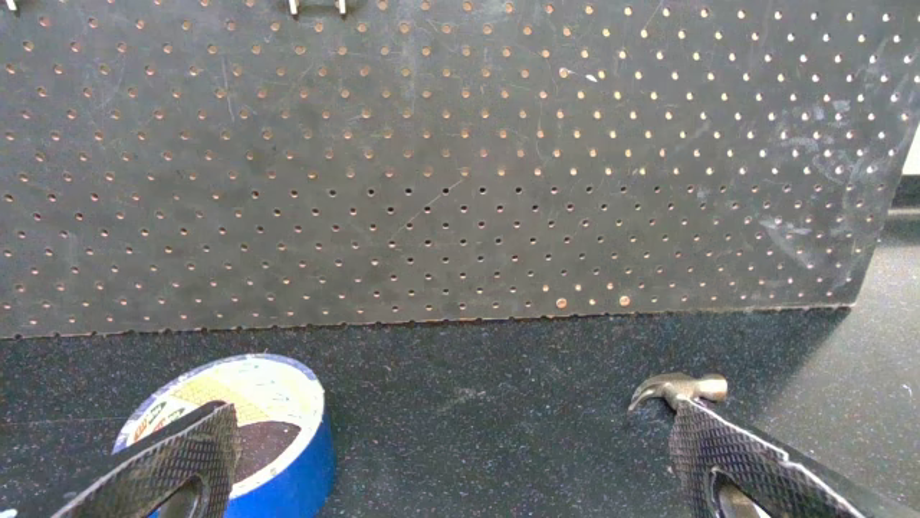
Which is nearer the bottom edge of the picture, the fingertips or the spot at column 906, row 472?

The spot at column 906, row 472.

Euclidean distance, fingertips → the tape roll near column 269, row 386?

202 mm.

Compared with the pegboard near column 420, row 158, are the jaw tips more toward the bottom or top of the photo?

Bottom.

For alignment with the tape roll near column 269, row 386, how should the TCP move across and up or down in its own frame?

109 mm to the left, 114 mm down.

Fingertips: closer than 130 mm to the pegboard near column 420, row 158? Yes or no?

No.

